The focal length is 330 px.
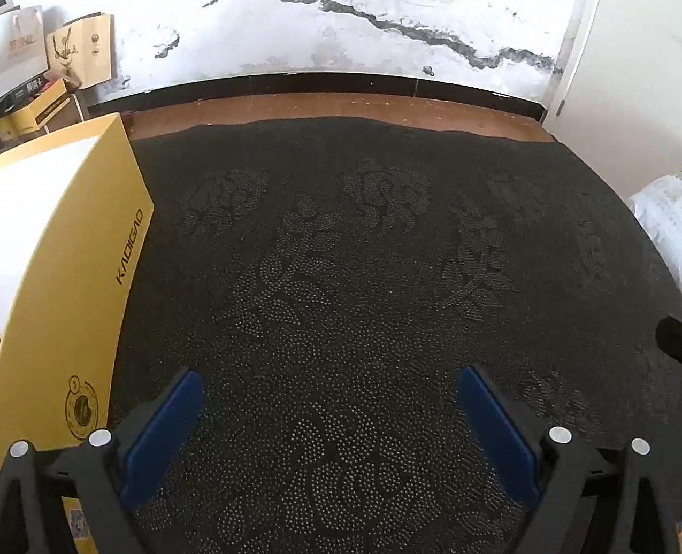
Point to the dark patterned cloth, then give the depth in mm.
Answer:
[352,277], 249 mm

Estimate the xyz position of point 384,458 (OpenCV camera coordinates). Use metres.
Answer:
(0.027, 0.109, 0.176)

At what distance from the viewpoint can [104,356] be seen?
17.2 cm

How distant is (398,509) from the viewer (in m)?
0.157

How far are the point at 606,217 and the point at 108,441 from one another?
0.527 m

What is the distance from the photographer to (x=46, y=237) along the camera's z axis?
4.68 inches

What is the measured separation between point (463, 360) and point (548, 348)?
8.3cm

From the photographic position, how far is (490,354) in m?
0.220

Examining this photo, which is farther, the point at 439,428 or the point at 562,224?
the point at 562,224

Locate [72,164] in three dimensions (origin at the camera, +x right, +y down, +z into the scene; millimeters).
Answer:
(-232, -98, 201)

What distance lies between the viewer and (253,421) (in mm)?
182

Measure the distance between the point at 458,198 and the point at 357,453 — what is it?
0.257 metres

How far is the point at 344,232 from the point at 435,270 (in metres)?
0.081

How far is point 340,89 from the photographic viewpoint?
1368mm

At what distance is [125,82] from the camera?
1109 mm

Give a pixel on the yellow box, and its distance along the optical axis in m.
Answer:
(58, 272), 0.129 m

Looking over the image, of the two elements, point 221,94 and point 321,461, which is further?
point 221,94

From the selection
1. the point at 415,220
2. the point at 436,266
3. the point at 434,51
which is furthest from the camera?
the point at 434,51

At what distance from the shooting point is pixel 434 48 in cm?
122.2
